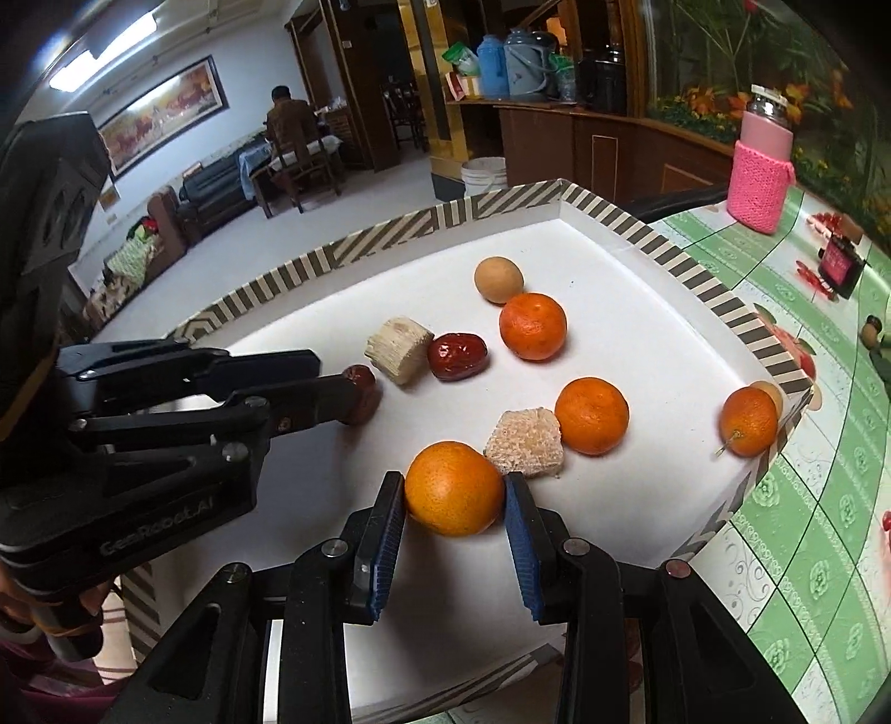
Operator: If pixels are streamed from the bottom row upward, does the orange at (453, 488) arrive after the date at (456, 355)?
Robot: no
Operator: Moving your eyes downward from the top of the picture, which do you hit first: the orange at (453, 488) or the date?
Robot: the date
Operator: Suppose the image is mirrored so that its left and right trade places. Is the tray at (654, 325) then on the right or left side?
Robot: left
